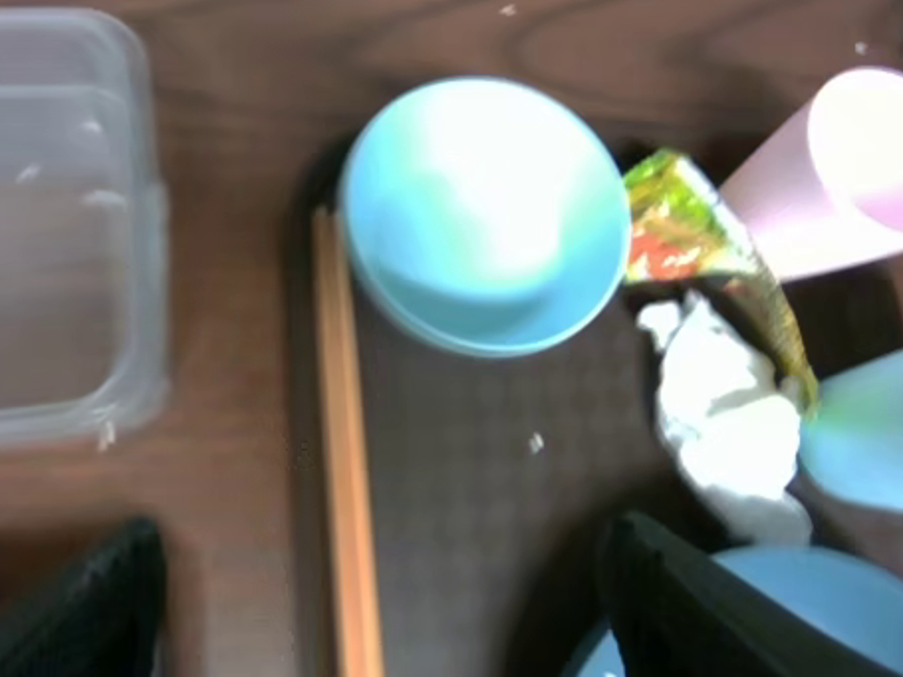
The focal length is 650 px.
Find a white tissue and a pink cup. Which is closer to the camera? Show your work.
White tissue: pixel (729, 419), depth ≈ 28.0 cm
Pink cup: pixel (808, 193), depth ≈ 25.4 cm
Comparison: 25.4 < 28.0
Closer: pink cup
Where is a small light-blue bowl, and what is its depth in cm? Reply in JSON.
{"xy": [483, 191], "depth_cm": 30.7}
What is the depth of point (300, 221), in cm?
30.0
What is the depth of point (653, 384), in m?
0.302
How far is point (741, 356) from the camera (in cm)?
29.1
